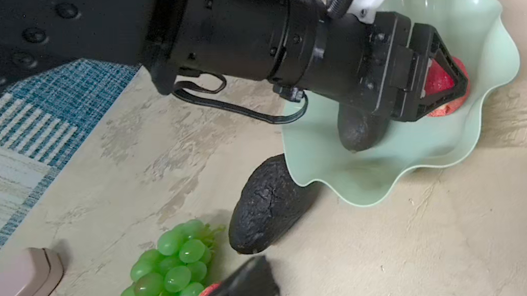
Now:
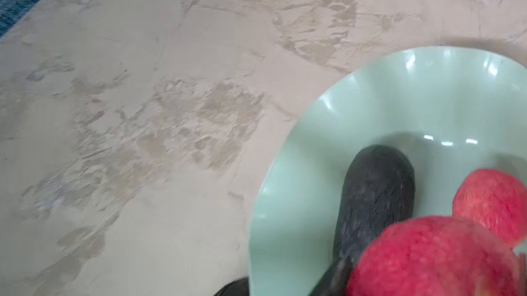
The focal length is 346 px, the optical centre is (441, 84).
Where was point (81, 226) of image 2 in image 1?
[183, 177]
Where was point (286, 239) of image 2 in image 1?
[305, 122]
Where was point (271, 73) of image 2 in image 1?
hidden
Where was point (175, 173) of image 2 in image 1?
[239, 131]
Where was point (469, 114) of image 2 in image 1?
hidden
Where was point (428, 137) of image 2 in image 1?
hidden
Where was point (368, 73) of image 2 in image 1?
hidden
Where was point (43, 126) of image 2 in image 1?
[154, 131]
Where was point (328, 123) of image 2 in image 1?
hidden
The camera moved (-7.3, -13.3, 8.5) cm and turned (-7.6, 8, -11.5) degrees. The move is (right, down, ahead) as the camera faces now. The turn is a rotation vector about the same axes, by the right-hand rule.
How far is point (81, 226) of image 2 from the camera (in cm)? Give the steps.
In image 1: (183, 177)
Lens distortion: small, but non-square pixels can throw off triangulation
Estimated depth ≈ 30.1 cm
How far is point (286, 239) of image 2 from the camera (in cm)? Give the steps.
In image 1: (305, 122)
Lens distortion: small, but non-square pixels can throw off triangulation
Estimated depth ≈ 22.5 cm
